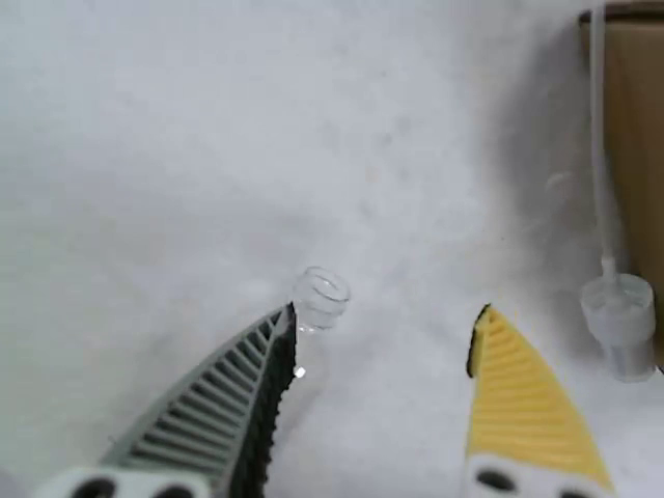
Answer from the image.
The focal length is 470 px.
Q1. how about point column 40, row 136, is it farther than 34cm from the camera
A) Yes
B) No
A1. B)

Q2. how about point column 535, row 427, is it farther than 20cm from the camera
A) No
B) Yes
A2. A)

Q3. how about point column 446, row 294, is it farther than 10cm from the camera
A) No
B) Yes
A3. B)

